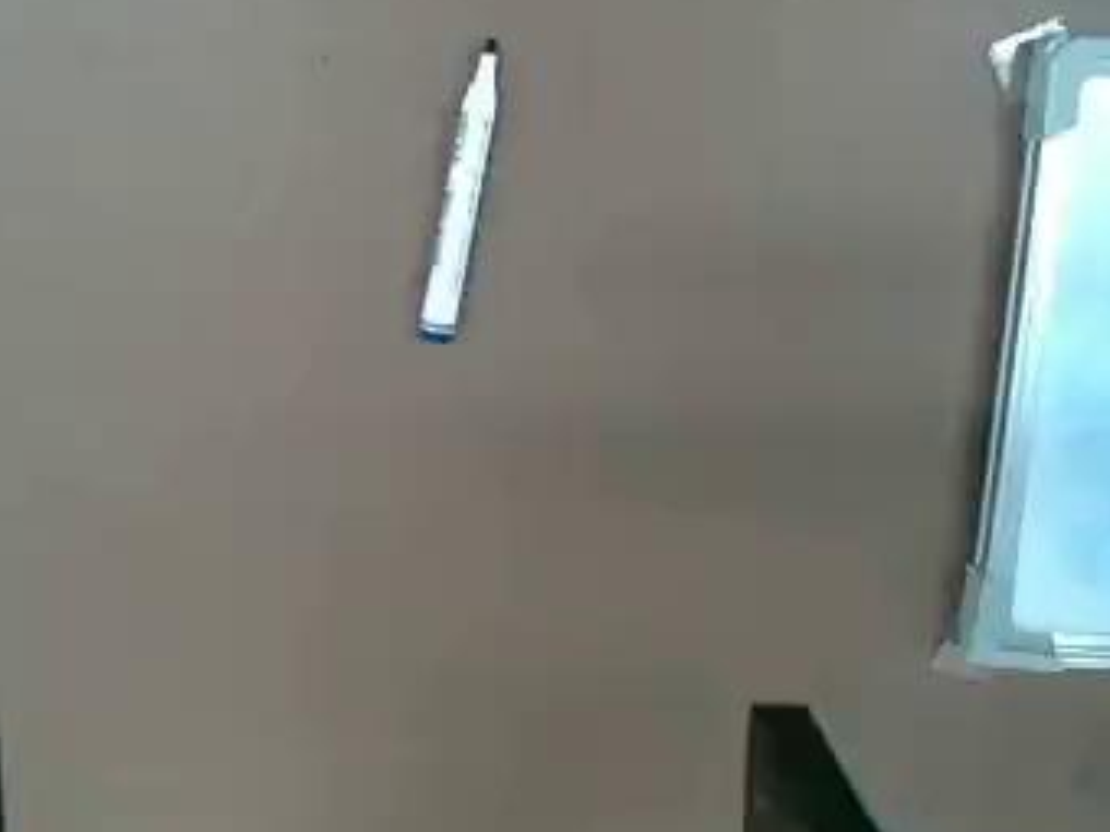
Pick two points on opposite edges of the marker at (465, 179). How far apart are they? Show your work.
True size: about 13.6 cm
Edge pixels: (435, 338), (493, 39)
Apparent size = sqrt((493 - 435)^2 + (338 - 39)^2) = 305 px
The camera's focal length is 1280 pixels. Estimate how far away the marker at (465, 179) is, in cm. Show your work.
Depth = focal length * true size / apparent size = 1280 * 13.6 / 305 = 57.1 cm
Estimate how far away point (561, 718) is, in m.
0.61
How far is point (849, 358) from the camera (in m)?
0.59
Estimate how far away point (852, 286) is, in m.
0.59
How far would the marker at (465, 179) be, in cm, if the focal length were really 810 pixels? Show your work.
Depth = focal length * true size / apparent size = 810 * 13.6 / 305 = 36.1 cm
